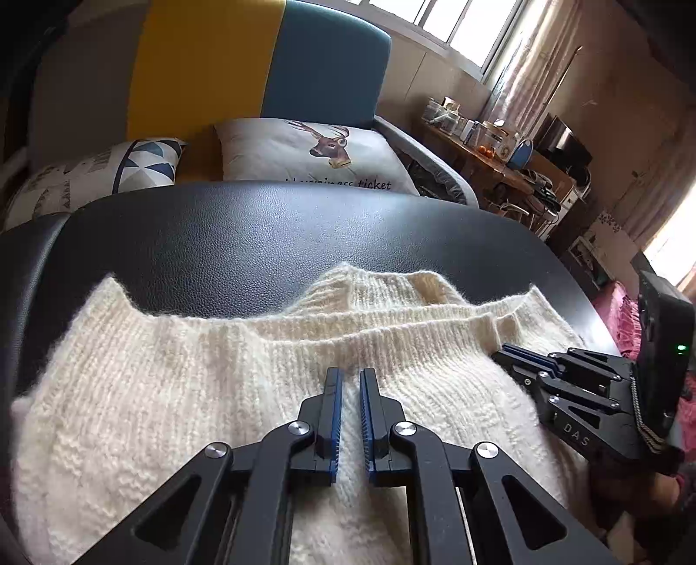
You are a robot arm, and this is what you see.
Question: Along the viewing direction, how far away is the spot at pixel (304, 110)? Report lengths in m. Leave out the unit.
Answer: 0.617

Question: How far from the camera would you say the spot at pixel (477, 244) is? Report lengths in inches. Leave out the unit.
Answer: 13.5

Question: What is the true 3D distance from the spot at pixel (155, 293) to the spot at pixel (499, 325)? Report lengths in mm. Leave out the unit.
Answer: 272

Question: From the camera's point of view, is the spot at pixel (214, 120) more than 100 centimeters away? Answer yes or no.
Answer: no

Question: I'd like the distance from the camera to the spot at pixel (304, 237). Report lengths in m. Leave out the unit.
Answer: 0.226

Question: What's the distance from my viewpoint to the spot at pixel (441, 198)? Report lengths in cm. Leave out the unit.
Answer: 62.7

